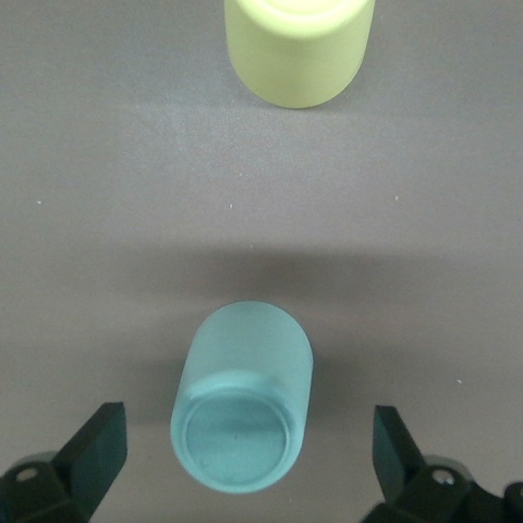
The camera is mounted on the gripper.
Operator: alignment move for the yellow cup near [299, 49]? Roughly is fine. Spell it out.
Robot: Eighteen millimetres to the right / one hundred forty-three millimetres up
Operator: What left-right shift would put the TCP in line with the green cup near [243, 414]? Roughly is fine. Spell it out.
Robot: Five millimetres to the left
